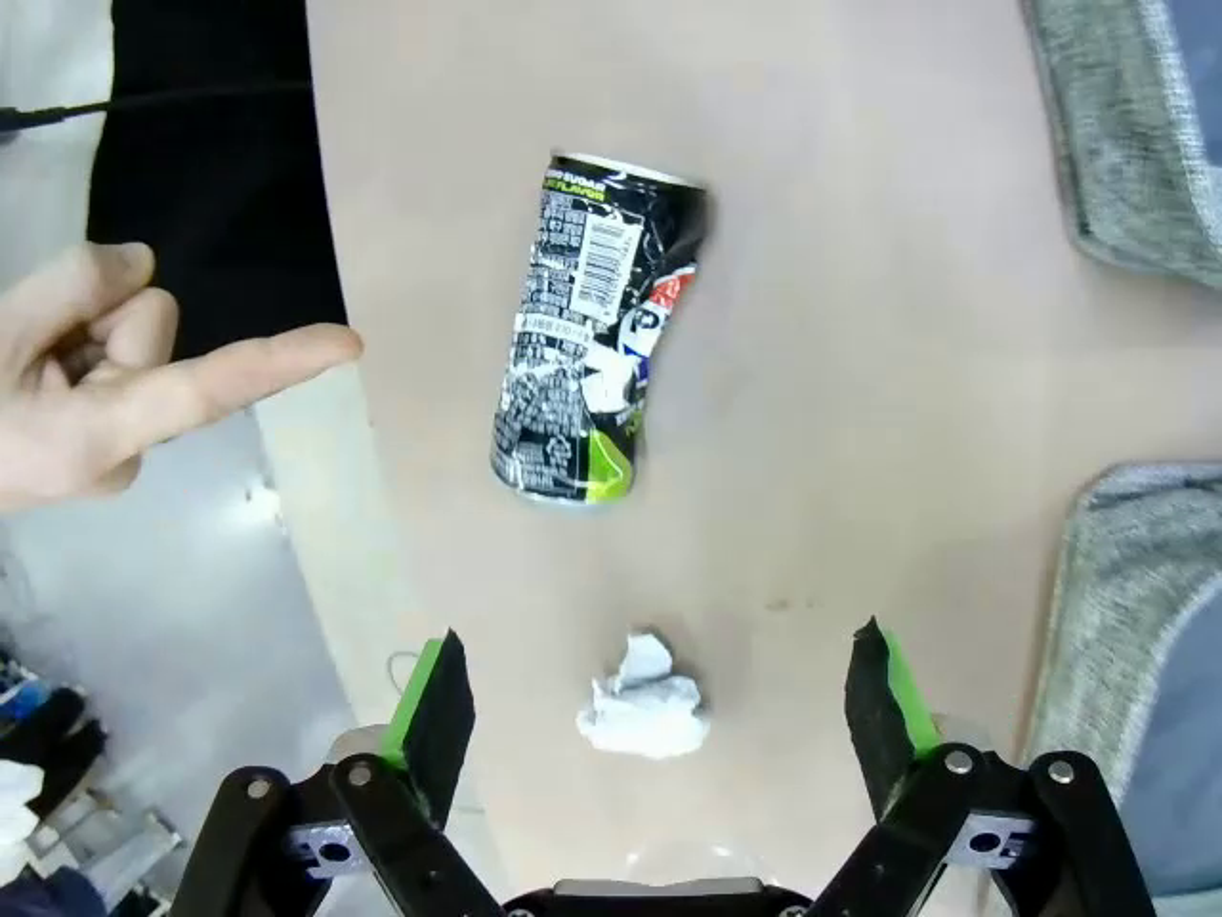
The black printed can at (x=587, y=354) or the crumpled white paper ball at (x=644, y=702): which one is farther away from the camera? crumpled white paper ball
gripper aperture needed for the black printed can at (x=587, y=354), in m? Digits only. 0.047
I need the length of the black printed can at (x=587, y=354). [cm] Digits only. 10.6
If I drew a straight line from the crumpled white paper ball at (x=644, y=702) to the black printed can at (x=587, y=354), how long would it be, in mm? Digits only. 137
